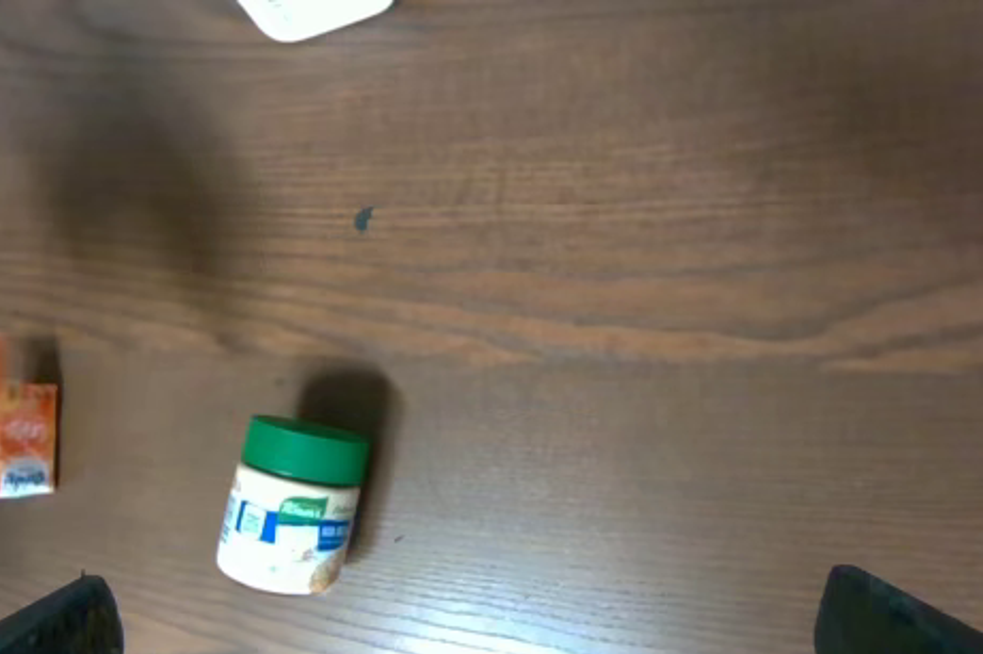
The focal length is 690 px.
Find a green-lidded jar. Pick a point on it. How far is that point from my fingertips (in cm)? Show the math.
Where the fingertips would meet: pixel (454, 634), depth ≈ 9.5 cm
Green-lidded jar: pixel (303, 459), depth ≈ 34.9 cm
Forward = object depth − fingertip depth = 34.9 − 9.5 = 25.4 cm
Right of the fingertips ≈ -7.6 cm
Down from the fingertips ≈ 0.5 cm
Total distance = √(forward² + right² + down²) = √(25.4² + (-7.6)² + 0.5²) = 26.5 cm
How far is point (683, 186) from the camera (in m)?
0.366
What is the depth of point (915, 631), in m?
0.075
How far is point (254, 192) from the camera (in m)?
0.440
